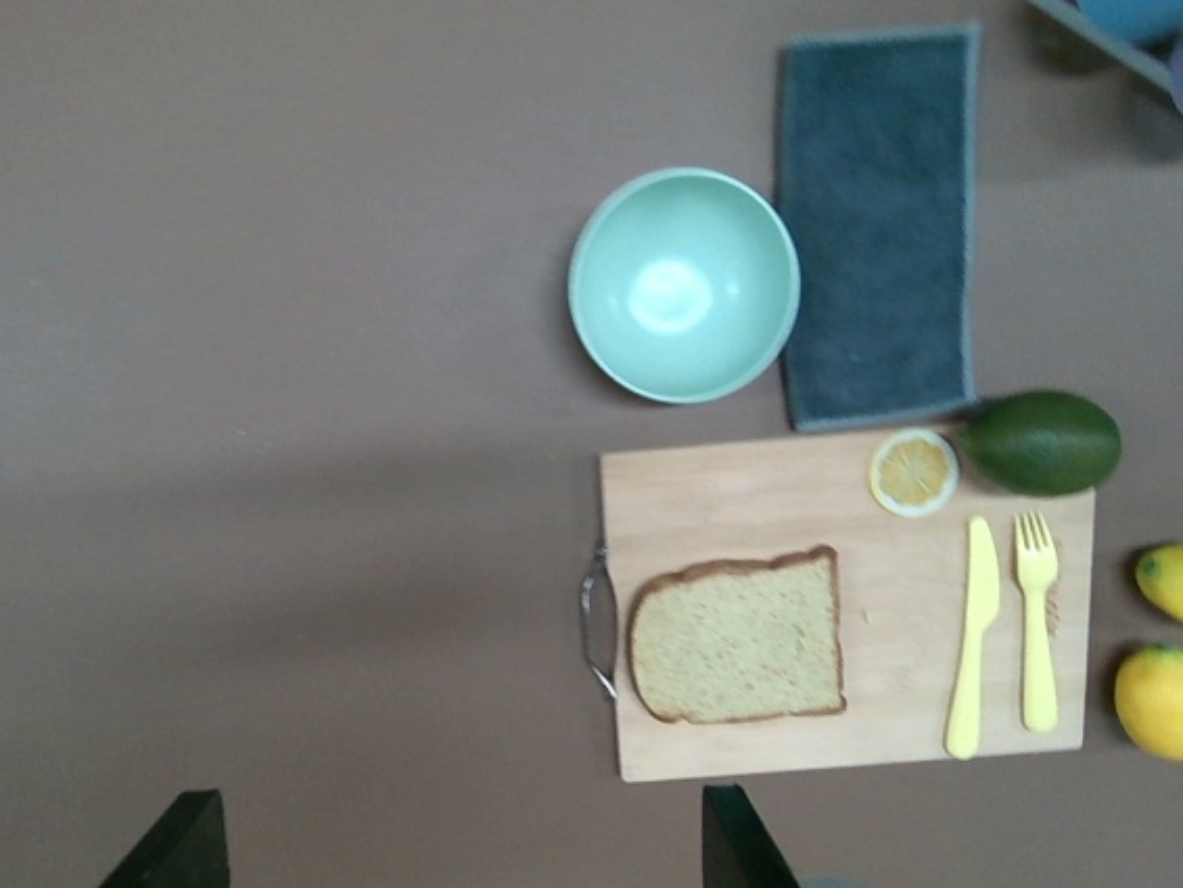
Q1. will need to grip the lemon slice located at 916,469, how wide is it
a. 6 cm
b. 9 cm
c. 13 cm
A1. a

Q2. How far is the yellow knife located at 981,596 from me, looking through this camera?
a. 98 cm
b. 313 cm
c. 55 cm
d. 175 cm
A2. c

